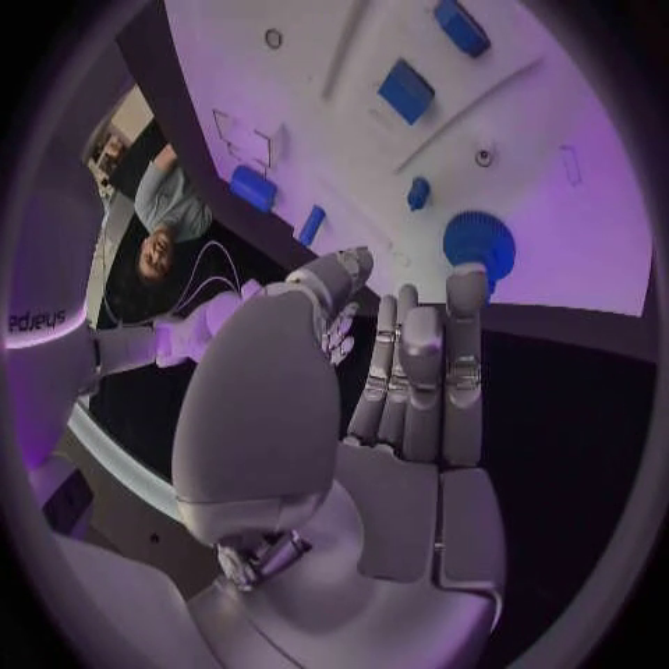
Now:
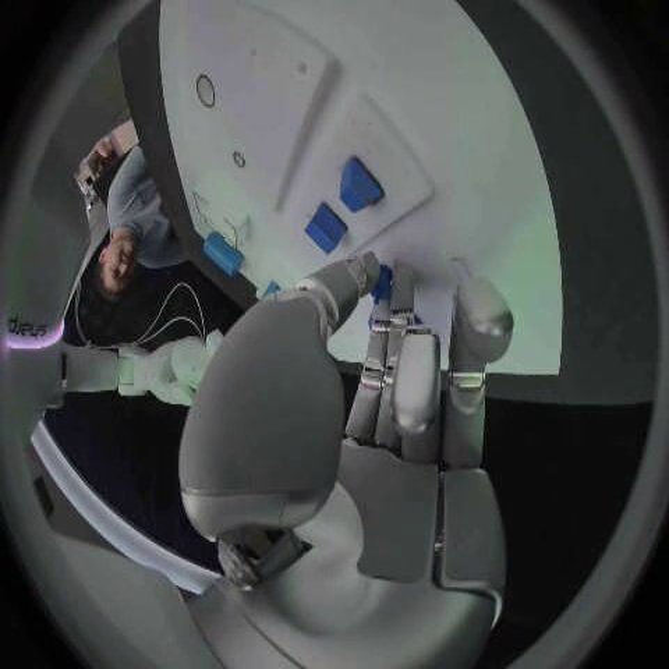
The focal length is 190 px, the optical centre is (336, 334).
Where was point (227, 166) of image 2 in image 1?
[258, 55]
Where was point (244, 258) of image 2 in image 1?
[278, 190]
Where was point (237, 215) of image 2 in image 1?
[271, 122]
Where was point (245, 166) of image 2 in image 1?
[283, 45]
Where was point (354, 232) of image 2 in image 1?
[443, 100]
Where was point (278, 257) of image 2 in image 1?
[323, 169]
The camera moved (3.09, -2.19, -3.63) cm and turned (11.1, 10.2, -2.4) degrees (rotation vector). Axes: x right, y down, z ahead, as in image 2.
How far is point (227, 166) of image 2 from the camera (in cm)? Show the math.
Match in image 1: (258, 55)
Lens distortion: too large to triangulate
Estimated depth: about 11.9 cm
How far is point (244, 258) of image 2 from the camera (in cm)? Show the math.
Match in image 1: (278, 190)
Lens distortion: too large to triangulate
Estimated depth: about 25.9 cm
